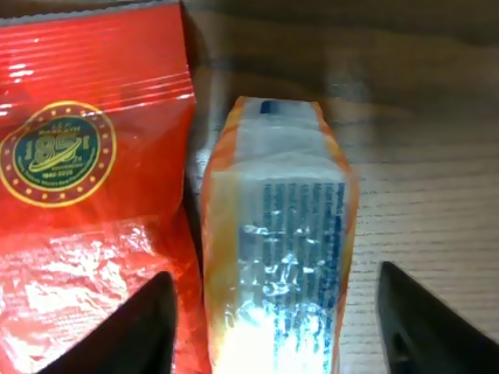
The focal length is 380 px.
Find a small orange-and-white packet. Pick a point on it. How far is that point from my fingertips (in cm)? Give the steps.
Where the fingertips would meet: pixel (266, 301), depth ≈ 9.5 cm
Small orange-and-white packet: pixel (277, 247), depth ≈ 6.9 cm
Forward = object depth - fingertip depth = 6.9 - 9.5 = -2.6 cm
Right of the fingertips ≈ 0.2 cm
Down from the fingertips ≈ -1.9 cm
Straight-line distance = √(forward² + right² + down²) = √((-2.6)² + 0.2² + (-1.9)²) = 3.2 cm
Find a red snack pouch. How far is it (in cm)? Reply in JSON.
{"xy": [27, 188], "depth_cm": 9.3}
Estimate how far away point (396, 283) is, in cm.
8.1
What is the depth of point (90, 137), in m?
0.097
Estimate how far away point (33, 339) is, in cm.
10.1
